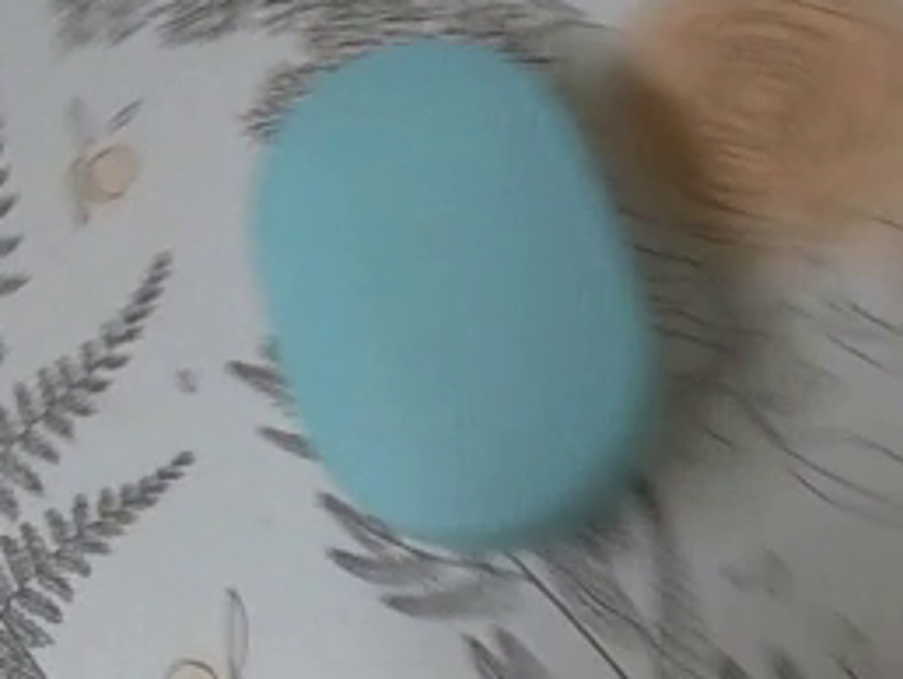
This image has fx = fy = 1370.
Give your best guess for how wide the case is.
1. 4.1 cm
2. 2.0 cm
=> 1.
At what distance from the camera does the case appear?
1. 7.6 cm
2. 14.9 cm
3. 29.1 cm
=> 2.
